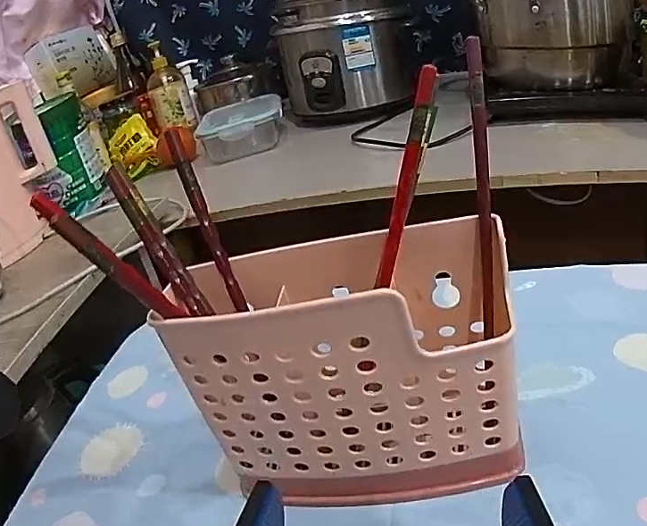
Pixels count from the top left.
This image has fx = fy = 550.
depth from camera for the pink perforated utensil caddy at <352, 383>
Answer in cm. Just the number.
27.2

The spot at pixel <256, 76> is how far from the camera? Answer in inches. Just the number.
44.3

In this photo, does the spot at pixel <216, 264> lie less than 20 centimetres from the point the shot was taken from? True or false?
False.

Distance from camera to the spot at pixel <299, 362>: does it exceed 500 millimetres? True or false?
False.

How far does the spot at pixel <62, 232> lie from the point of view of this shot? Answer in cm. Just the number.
23.6

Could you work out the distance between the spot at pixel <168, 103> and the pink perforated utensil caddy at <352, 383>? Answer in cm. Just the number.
97.9

